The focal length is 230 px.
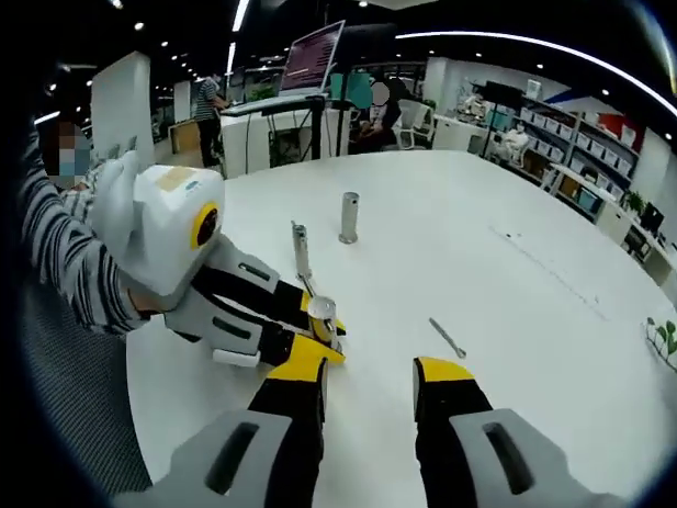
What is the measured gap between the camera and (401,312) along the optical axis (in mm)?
219

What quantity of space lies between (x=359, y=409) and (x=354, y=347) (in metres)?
0.057

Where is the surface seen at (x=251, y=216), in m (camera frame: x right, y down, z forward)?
(-0.141, -0.060, 0.356)

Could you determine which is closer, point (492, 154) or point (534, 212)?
point (534, 212)

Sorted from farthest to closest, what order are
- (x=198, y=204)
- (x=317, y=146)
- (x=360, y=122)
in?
1. (x=360, y=122)
2. (x=317, y=146)
3. (x=198, y=204)

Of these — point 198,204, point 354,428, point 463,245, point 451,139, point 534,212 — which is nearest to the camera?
point 198,204

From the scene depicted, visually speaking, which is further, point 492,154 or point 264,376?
point 492,154

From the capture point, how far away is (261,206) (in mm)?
382

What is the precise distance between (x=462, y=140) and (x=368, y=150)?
1787 mm

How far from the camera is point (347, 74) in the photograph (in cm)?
136.6

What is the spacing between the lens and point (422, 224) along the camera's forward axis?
0.348 m

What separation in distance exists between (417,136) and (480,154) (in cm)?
108.9

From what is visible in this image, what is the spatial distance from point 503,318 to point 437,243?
5.70 inches

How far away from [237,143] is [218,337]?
1930mm

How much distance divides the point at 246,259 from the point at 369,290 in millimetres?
130

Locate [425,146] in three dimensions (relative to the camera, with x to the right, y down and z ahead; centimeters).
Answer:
(135.2, -172.9, 325.1)

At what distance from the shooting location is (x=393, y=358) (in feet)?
0.591

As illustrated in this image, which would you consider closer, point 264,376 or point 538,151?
point 264,376

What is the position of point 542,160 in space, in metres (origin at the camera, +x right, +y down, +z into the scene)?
(4.024, -1.917, 3.018)

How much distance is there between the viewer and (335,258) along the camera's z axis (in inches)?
11.08

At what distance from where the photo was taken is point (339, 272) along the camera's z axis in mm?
262

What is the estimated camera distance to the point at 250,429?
53 mm

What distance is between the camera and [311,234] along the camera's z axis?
319mm
